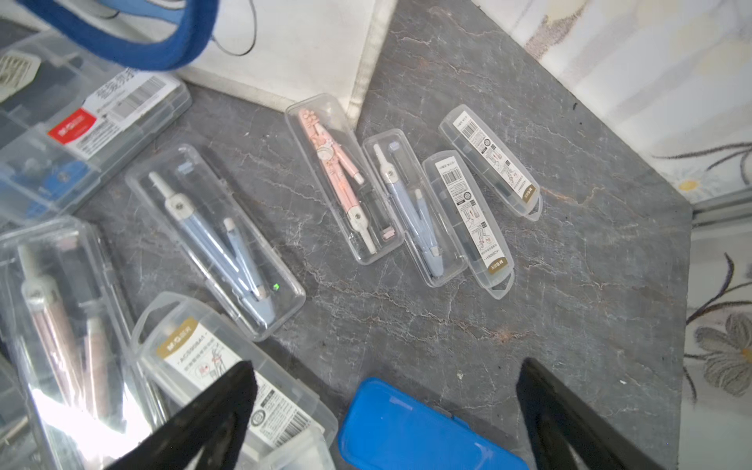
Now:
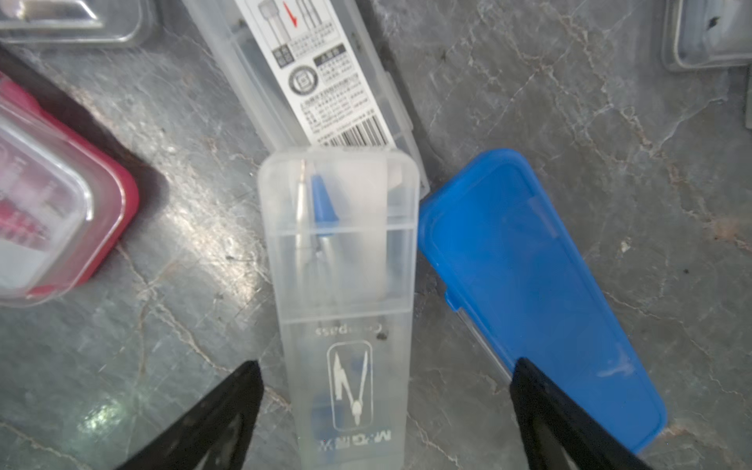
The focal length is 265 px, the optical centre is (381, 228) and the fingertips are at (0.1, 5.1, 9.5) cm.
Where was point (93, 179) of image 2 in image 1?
out of view
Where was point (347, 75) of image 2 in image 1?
[278, 401]
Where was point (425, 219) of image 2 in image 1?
[342, 443]
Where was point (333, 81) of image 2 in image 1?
[272, 408]
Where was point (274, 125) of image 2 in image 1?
[248, 448]
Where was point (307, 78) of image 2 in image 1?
[259, 415]
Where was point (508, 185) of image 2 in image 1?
[378, 396]
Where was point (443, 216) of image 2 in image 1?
[352, 434]
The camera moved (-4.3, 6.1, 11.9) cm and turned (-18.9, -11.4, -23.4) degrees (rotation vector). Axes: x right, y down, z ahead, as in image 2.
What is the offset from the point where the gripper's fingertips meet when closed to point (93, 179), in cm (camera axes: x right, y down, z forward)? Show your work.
In image 1: out of view, so can't triangulate
Depth ≈ 8.5 cm
Right of the camera = (x − centre x) × depth ÷ focal length = (93 − 381) × 8.5 ÷ 265 = -9.2 cm
Down from the camera = (y − centre y) × depth ÷ focal length = (179 − 228) × 8.5 ÷ 265 = -1.6 cm
From the fingertips = (right, down, depth) − fingertips = (-9.2, -1.6, 8.5) − (0.1, 5.1, 9.5) = (-9.3, -6.7, -1.0) cm
Would the fingertips close on that exact spot? no
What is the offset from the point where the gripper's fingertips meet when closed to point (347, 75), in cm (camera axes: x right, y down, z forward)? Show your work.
In image 1: (278, 401)
Lens distortion: small, but non-square pixels can throw off triangulation
Depth ≈ 8.7 cm
Right of the camera ≈ -1.1 cm
Down from the camera ≈ -4.7 cm
From the fingertips = (right, down, depth) − fingertips = (-1.1, -4.7, 8.7) − (0.1, 5.1, 9.5) = (-1.2, -9.8, -0.8) cm
Would the fingertips close on that exact spot? no
